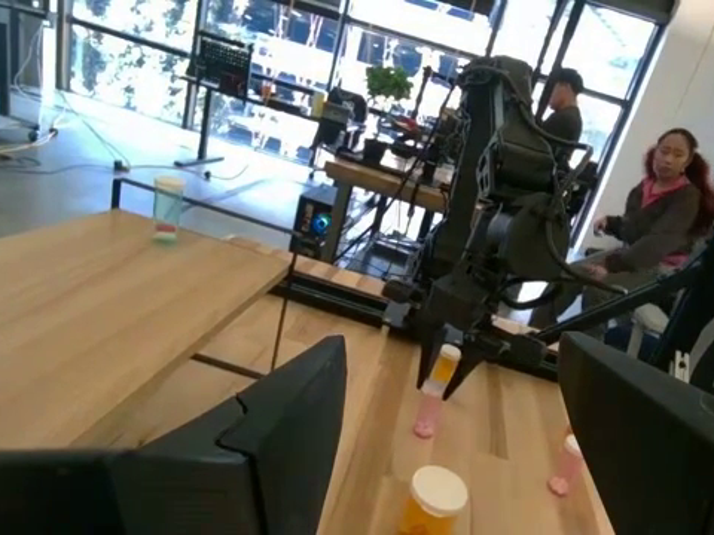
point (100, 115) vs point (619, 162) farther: point (100, 115)
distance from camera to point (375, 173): 2.1 metres
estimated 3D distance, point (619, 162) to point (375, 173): 3.0 metres
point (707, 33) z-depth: 3.6 metres
